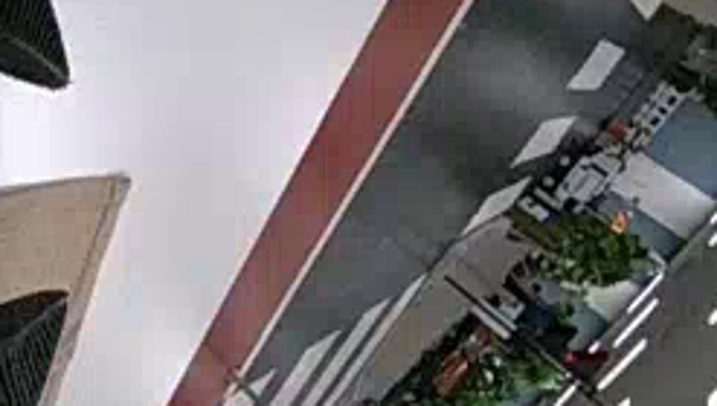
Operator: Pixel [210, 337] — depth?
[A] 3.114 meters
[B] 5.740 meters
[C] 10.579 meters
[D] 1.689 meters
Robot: A
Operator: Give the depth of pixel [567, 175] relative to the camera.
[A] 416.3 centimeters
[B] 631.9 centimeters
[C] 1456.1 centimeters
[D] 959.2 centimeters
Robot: D
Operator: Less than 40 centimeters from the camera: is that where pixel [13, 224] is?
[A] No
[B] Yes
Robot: B
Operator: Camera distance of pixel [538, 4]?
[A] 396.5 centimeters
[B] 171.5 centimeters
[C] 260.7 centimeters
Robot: A
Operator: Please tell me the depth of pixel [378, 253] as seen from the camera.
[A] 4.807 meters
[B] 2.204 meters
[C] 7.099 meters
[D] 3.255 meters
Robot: A
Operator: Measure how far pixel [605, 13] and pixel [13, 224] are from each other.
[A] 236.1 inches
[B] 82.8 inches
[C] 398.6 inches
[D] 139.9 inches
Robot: A
